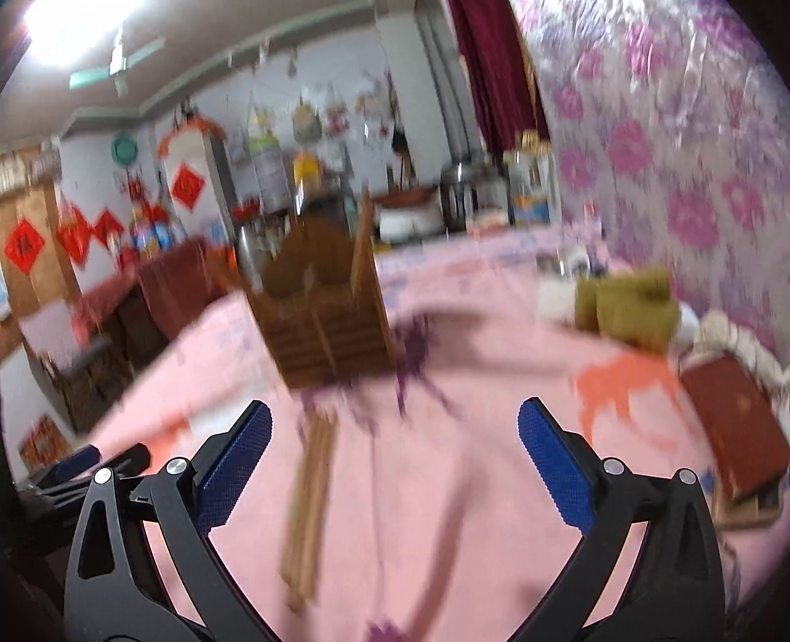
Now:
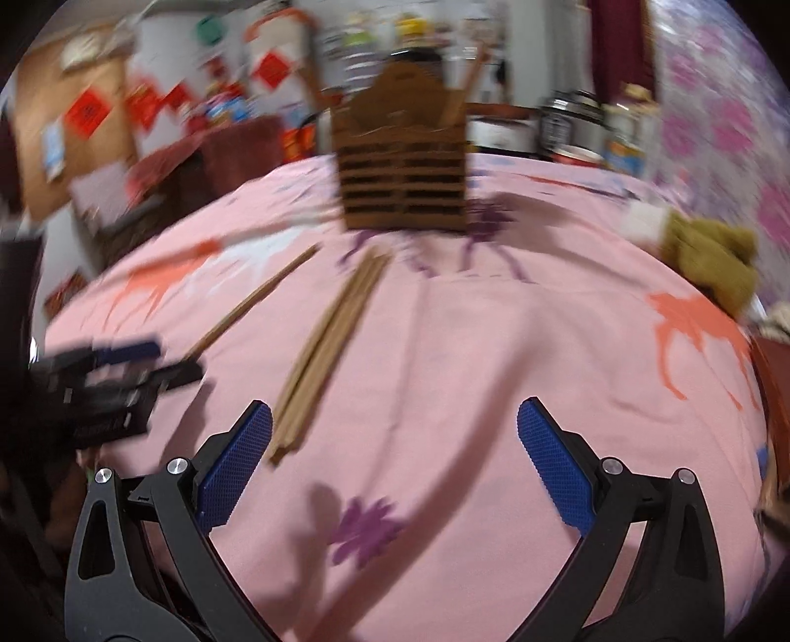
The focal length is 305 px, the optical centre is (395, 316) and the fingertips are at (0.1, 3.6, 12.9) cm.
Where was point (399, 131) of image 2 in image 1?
[315, 293]
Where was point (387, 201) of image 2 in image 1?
[317, 358]
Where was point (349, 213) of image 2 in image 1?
[289, 375]
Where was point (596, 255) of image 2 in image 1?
[517, 352]
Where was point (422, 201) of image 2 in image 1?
[349, 350]
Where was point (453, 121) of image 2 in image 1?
[363, 272]
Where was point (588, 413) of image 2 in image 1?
[525, 519]
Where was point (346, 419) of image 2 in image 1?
[341, 569]
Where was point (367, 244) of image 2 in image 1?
[312, 404]
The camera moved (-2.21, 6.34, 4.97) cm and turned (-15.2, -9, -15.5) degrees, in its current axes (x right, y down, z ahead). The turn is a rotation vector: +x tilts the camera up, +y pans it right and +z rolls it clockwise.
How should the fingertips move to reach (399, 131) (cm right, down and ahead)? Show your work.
Match in image 1: (315, 293)
Lens distortion: too large to triangulate
Depth by eye ~ 25.4 cm
Right of the camera ~ 0.4 cm
Down from the camera ~ -17.8 cm
Offset = (right, down, depth) - fingertips = (0.4, -17.8, 25.4) - (0.1, 3.6, 12.9) = (0.3, -21.4, 12.5) cm
Between the fingers? no
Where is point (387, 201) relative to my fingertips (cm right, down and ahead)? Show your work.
Match in image 1: (317, 358)
Lens distortion: too large to triangulate
Depth by eye ~ 30.4 cm
Right of the camera ~ -0.9 cm
Down from the camera ~ -12.1 cm
Offset = (right, down, depth) - fingertips = (-0.9, -12.1, 30.4) - (0.1, 3.6, 12.9) = (-1.0, -15.7, 17.5) cm
Between the fingers? no
